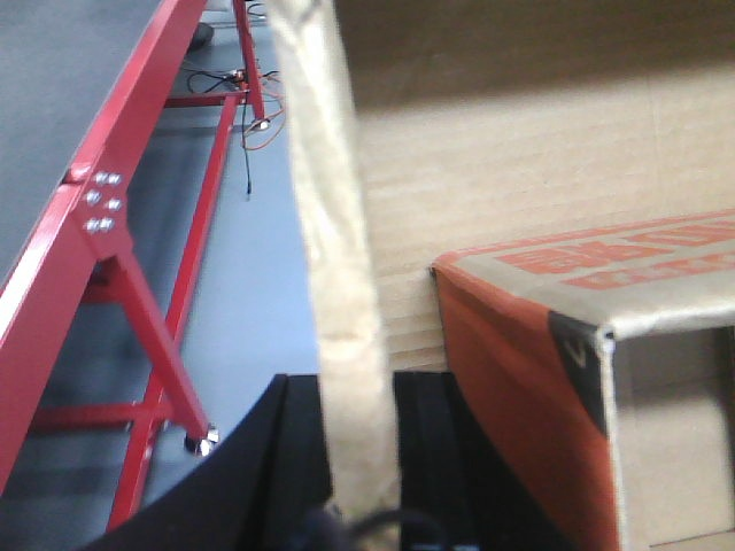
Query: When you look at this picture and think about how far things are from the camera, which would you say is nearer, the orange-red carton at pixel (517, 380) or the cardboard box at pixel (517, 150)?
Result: Pretty sure it's the orange-red carton.
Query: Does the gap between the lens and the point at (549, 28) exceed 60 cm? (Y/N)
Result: N
